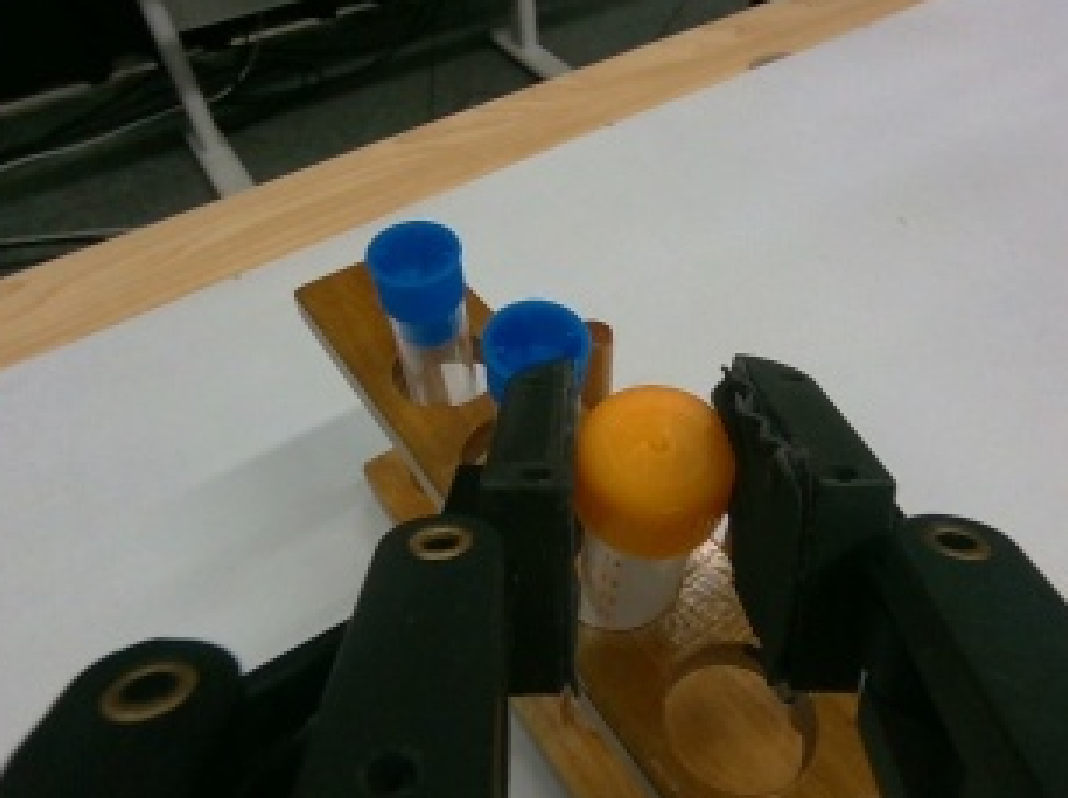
Operator: What's the grasp width for the blue-capped test tube near (414,253)? Report lengths in mm. Roughly is fine.
Robot: 14
Operator: Who's closer to the camera, the orange cap near (656,463) or the blue-capped test tube near (414,253)?
Robot: orange cap
